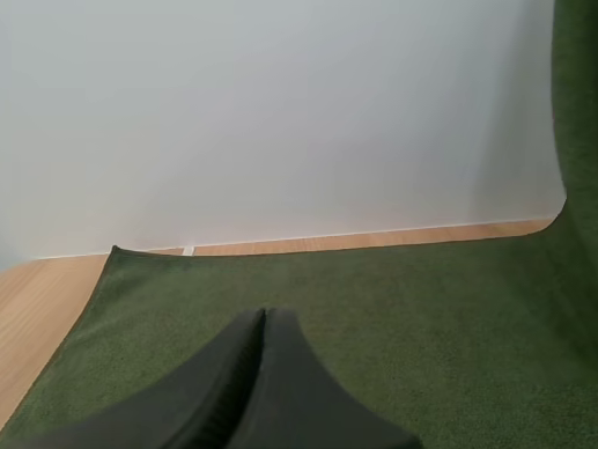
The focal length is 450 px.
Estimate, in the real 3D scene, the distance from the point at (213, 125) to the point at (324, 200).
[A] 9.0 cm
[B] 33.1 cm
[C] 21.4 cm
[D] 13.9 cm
[D]

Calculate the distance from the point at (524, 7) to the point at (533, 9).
0.9 cm

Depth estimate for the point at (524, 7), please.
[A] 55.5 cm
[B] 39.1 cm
[B]

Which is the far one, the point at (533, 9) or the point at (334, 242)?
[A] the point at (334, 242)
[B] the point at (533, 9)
[A]

